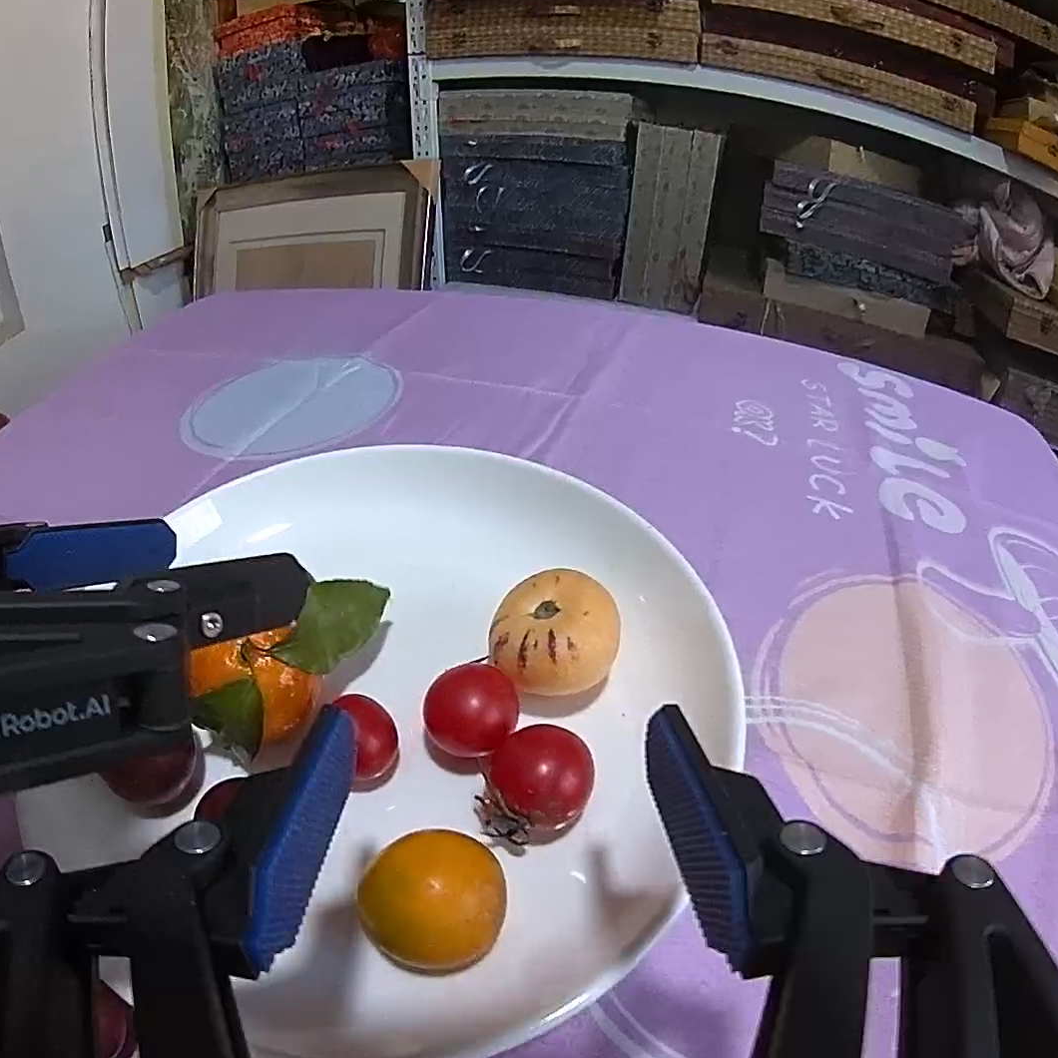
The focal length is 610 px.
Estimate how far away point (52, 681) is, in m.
0.070
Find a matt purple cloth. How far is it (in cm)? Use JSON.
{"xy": [809, 479], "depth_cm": 33.4}
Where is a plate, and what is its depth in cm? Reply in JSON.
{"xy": [449, 528], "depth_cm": 27.8}
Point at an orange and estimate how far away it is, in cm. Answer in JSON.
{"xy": [433, 897], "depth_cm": 13.3}
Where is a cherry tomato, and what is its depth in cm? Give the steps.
Position in the image: (471, 704)
Edges: (423, 710), (518, 710)
Size in pixels = 518 - 423 = 95 px
Real size ~ 2.9 cm
Distance = focal length * real size / size in pixels = 610 * 2.9 / 95 = 18.6 cm
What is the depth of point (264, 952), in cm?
6.2
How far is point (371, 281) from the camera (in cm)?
118.6
